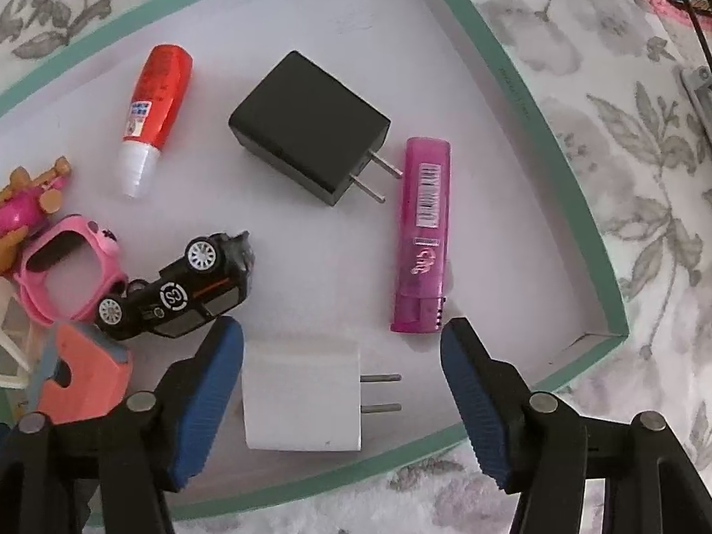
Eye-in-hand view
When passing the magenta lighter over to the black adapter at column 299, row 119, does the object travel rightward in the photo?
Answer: no
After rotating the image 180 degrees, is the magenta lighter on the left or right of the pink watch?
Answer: left
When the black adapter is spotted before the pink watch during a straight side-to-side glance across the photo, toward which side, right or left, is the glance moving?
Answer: left
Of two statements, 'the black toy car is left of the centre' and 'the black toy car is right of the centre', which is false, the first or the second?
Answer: the second
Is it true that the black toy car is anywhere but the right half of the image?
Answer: yes
